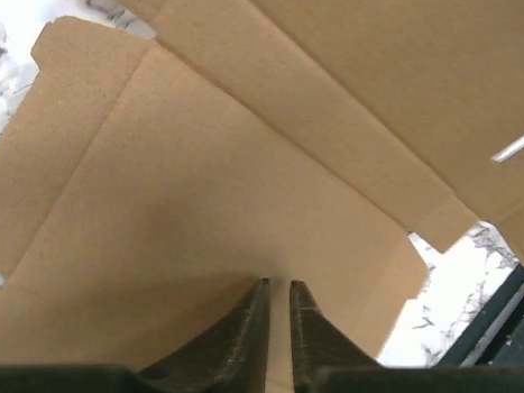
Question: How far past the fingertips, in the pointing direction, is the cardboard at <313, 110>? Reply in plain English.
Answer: Still 5.2 cm.

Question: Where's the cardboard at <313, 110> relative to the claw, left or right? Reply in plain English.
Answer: Confirmed: right.

